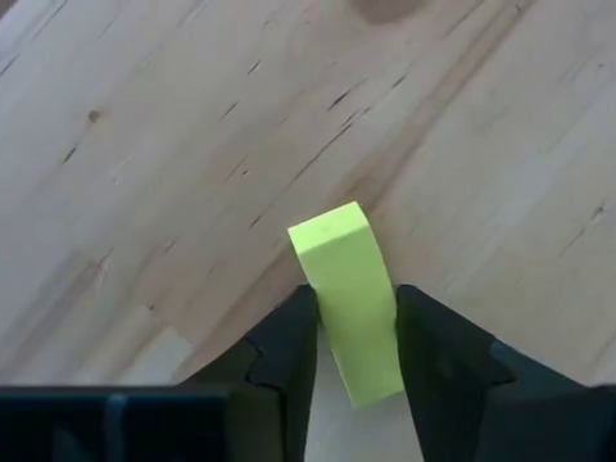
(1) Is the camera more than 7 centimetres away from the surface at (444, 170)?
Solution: yes
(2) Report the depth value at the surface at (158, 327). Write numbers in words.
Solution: ten centimetres
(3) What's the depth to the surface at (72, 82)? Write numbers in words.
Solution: ten centimetres
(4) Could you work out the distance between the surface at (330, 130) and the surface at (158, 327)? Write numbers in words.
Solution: six centimetres
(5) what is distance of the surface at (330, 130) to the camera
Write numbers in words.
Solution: ten centimetres
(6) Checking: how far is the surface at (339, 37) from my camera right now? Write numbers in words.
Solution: nine centimetres
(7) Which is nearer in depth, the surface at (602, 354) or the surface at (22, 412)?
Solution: the surface at (22, 412)
